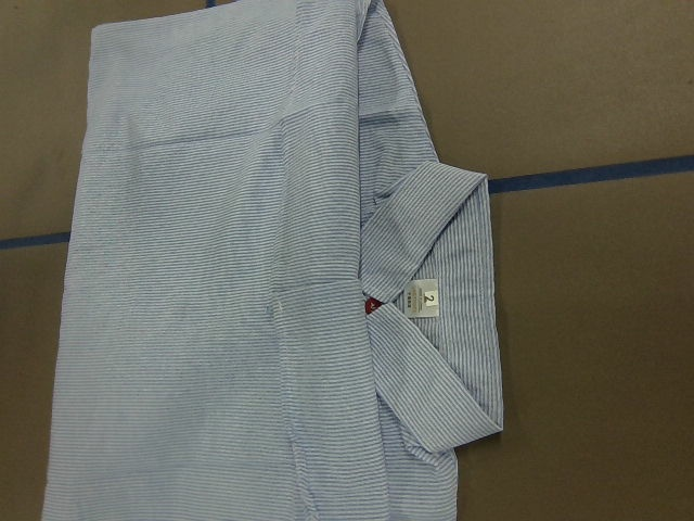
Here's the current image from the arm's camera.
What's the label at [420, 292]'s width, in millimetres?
Roughly 23 millimetres.
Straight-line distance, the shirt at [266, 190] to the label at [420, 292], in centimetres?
Roughly 14.9 centimetres.
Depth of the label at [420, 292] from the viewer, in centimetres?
Roughly 34.2 centimetres.
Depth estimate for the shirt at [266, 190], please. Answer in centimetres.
Roughly 39.8 centimetres.
